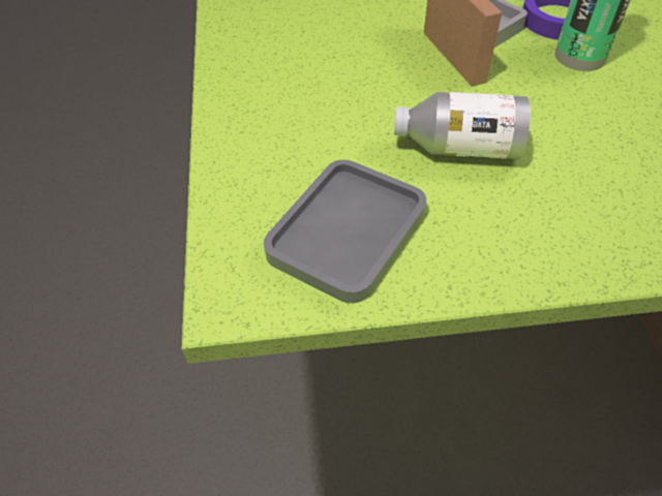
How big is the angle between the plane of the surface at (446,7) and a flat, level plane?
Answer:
about 90 deg
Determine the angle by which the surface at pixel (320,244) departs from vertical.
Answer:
about 90 deg
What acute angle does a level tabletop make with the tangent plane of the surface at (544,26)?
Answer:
about 90 deg
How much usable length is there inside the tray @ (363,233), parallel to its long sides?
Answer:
about 132 mm
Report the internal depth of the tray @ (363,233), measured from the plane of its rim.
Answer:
about 10 mm
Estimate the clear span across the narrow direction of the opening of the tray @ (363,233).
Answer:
about 97 mm
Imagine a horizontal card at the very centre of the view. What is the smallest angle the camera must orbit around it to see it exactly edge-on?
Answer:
about 51 deg
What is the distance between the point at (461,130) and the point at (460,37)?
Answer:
about 178 mm
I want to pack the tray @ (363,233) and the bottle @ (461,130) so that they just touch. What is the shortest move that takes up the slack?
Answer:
about 51 mm
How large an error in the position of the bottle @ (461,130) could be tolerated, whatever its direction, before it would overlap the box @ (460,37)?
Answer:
about 80 mm
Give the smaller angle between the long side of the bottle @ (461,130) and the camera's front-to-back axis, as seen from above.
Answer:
about 83 deg
